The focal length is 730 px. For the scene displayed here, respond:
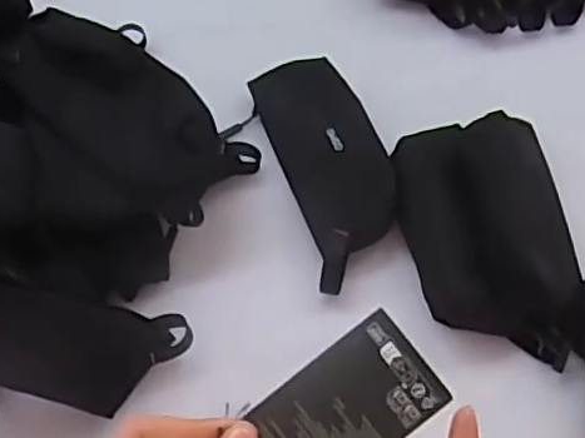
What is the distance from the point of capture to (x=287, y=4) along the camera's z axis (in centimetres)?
74.8

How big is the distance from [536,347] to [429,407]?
0.30 metres

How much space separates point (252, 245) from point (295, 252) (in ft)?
0.12

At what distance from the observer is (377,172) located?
632mm

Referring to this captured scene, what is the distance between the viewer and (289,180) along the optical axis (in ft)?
2.17

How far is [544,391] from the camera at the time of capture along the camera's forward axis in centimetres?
56.6

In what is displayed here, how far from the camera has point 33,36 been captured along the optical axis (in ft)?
1.92

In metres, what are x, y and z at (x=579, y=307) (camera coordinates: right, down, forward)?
(0.219, 0.068, 0.555)

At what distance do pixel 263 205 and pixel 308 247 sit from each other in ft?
0.19

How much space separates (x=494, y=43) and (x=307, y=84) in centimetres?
20.1

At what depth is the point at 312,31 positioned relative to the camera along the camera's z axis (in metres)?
0.75

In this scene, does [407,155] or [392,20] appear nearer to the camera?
[407,155]

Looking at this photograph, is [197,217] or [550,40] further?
[550,40]

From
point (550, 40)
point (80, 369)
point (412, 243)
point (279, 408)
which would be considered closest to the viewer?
point (279, 408)

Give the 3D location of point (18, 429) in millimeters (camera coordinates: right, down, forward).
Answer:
(-208, 160, 557)

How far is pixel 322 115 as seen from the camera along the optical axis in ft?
2.17

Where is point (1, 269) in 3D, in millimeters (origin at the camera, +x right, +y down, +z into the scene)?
(-195, 34, 493)

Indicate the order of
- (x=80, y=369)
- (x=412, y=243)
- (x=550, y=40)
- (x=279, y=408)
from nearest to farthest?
(x=279, y=408) → (x=80, y=369) → (x=412, y=243) → (x=550, y=40)

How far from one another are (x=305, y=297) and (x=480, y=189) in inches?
6.71

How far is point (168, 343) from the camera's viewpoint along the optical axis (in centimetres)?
57.5

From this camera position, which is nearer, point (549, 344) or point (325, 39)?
point (549, 344)

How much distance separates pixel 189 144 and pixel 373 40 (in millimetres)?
261

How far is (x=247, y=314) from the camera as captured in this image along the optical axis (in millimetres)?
612
